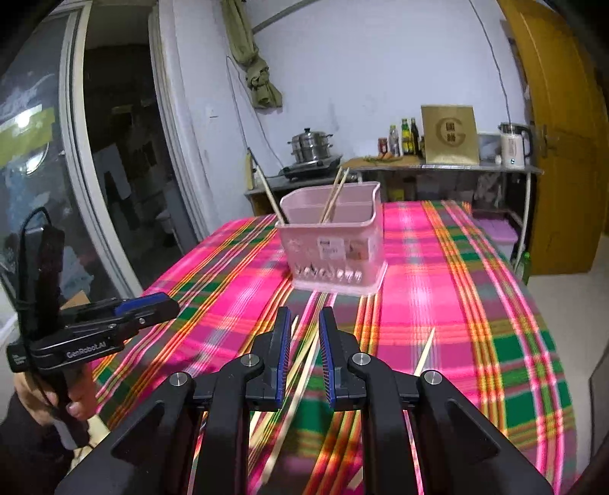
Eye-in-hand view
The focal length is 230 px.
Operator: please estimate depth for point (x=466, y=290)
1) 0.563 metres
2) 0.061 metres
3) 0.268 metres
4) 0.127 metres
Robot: 3
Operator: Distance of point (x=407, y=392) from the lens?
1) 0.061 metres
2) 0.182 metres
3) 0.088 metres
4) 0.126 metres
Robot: 1
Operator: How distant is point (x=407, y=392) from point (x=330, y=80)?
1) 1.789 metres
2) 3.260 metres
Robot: 1
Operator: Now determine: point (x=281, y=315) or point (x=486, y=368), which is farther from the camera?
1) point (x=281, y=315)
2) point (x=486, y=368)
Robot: 2
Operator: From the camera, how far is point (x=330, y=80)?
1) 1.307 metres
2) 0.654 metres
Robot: 1
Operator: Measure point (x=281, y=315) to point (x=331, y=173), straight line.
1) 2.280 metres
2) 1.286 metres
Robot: 2
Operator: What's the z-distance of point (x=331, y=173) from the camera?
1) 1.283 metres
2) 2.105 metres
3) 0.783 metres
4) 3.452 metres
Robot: 1
